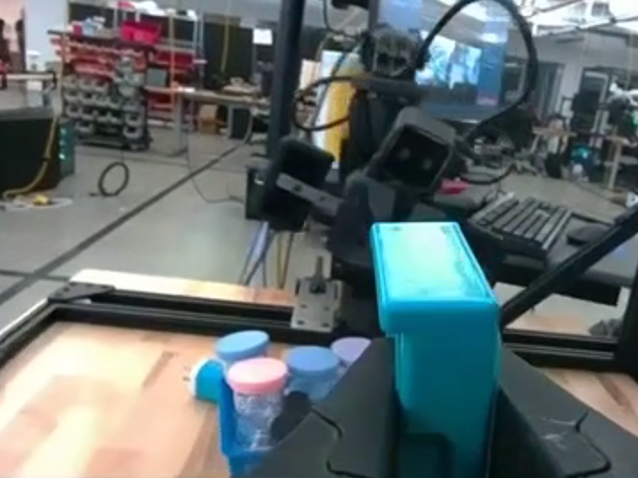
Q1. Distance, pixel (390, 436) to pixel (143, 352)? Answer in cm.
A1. 63cm

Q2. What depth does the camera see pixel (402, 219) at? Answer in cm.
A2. 41cm

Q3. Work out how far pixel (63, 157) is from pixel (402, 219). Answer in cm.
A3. 473cm

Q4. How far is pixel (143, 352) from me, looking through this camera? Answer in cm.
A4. 66cm

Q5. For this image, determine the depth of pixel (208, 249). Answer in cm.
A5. 359cm

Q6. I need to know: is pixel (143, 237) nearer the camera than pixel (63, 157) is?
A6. yes

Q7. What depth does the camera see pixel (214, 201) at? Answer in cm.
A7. 468cm

